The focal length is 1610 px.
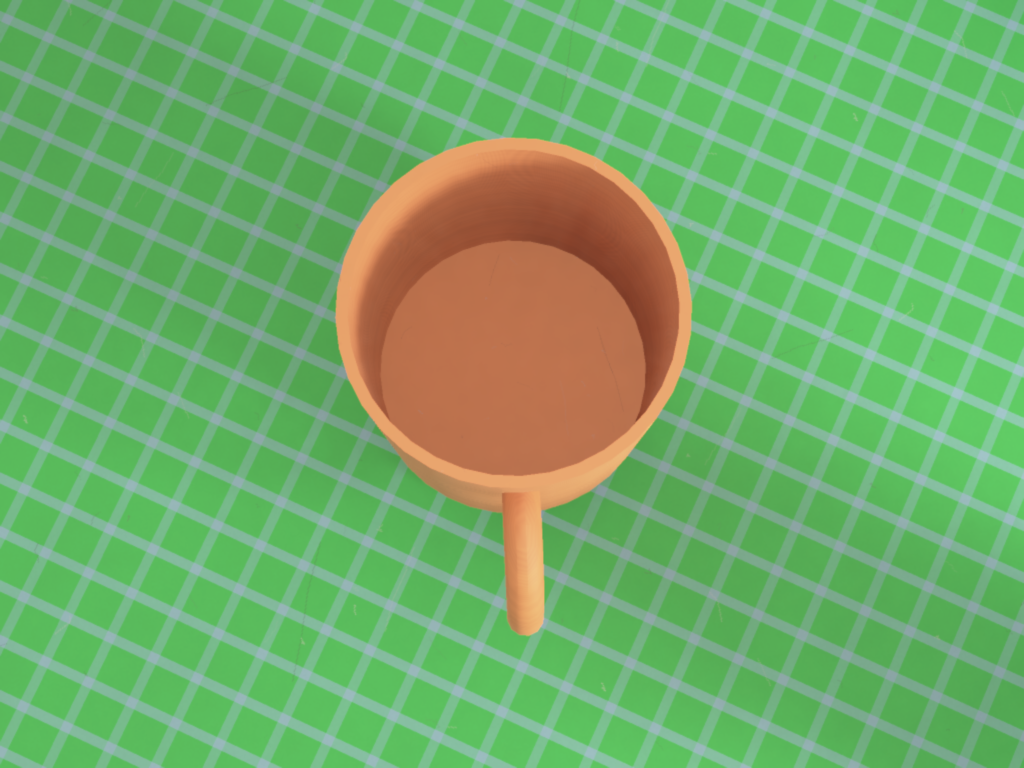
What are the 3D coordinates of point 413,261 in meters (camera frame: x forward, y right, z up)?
(0.479, -0.029, 0.037)

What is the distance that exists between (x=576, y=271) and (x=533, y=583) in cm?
13.1

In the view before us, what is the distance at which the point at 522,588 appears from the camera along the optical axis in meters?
0.41

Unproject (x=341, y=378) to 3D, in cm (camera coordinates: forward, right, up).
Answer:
(50.7, -5.4, 0.2)

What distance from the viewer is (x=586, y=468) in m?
0.40

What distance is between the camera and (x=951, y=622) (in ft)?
1.63

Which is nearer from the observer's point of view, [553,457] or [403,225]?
[403,225]

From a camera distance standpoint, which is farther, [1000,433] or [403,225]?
[1000,433]

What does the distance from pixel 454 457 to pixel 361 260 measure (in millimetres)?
106

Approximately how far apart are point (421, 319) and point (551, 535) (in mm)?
79

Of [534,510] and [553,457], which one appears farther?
[553,457]

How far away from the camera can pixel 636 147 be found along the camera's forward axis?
20.35 inches

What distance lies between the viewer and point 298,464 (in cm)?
50.3

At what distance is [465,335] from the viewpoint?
50.4 centimetres

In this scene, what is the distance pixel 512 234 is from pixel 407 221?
0.234 ft

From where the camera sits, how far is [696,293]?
20.10 inches

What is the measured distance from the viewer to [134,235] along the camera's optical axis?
513mm

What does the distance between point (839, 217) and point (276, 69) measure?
18.7 cm

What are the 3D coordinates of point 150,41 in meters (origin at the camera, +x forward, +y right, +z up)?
(0.522, -0.117, 0.111)

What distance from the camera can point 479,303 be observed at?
50.6 cm

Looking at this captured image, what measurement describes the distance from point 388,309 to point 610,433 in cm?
7.9
